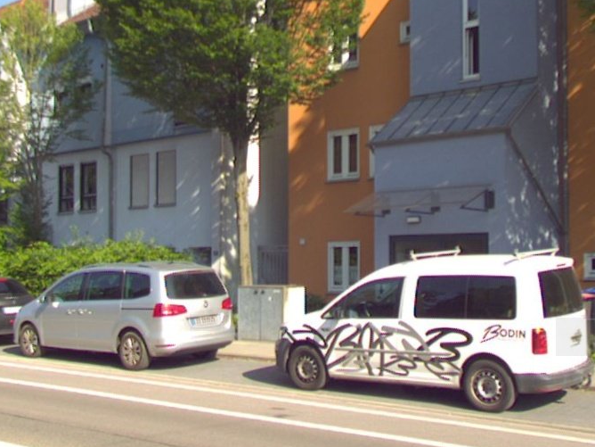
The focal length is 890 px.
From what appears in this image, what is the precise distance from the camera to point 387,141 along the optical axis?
1858 cm

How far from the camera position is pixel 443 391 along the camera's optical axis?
438 inches

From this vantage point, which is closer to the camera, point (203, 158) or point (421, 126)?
point (421, 126)

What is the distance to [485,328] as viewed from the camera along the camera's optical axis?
10792mm

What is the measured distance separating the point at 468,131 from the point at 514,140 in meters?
0.90

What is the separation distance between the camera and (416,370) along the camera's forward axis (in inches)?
446

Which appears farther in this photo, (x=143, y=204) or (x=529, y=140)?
(x=143, y=204)

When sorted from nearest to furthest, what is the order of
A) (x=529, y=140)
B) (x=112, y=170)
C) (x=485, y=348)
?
(x=485, y=348) → (x=529, y=140) → (x=112, y=170)

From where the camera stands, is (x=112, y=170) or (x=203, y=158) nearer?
(x=203, y=158)

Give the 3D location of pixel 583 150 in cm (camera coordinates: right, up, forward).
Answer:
(573, 142, 1845)

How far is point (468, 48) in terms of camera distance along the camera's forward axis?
63.5ft

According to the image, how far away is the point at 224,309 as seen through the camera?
1498 centimetres

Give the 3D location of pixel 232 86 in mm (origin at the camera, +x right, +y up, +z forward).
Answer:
(-1403, 2804, 18780)

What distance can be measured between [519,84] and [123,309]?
29.8ft

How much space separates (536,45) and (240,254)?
9.46 metres

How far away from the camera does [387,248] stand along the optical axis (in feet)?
59.7

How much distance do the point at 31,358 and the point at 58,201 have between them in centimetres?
1261

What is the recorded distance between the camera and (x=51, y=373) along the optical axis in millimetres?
15560

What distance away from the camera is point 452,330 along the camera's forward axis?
11039 millimetres

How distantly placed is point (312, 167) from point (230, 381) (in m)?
9.39

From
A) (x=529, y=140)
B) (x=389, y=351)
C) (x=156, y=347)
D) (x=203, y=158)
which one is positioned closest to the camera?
(x=389, y=351)

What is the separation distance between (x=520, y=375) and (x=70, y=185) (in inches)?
877

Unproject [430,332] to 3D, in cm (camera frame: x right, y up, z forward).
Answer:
(164, -132, 1117)
